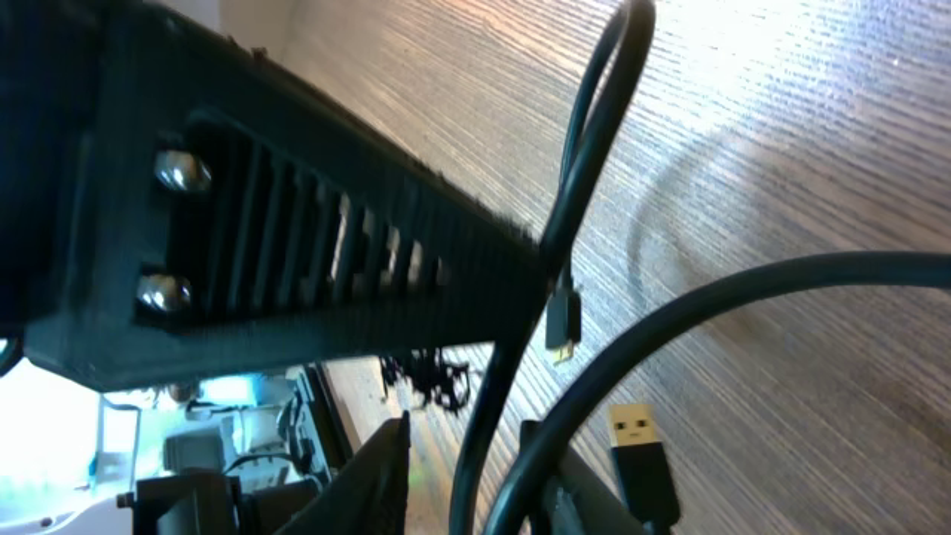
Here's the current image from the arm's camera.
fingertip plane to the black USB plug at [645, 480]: 2.2 cm.
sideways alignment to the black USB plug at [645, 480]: Right: 4.7 cm.
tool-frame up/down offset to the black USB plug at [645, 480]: Down: 3.5 cm.
